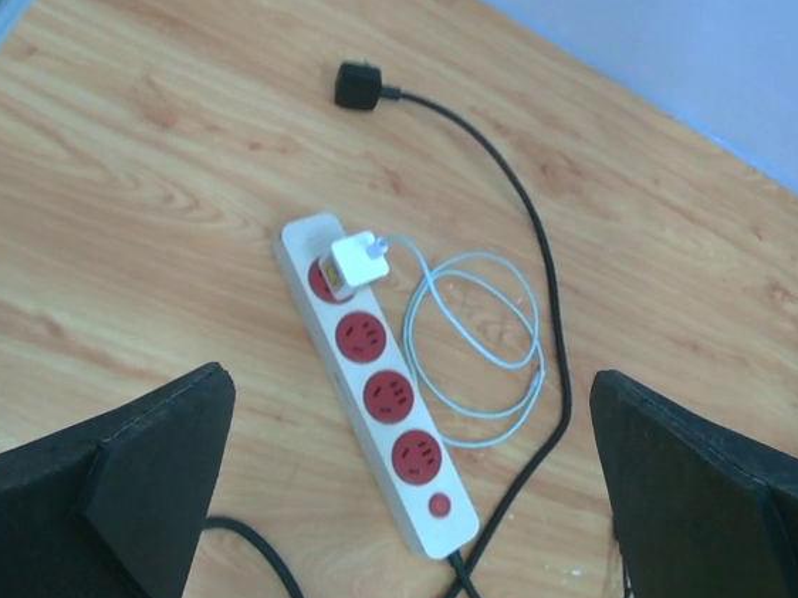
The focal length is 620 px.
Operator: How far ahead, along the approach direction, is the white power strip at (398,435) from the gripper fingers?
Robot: 11.4 cm
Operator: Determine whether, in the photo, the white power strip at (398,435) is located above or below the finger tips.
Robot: below
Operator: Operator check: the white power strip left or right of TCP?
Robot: left
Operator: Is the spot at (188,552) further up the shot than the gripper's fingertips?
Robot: no
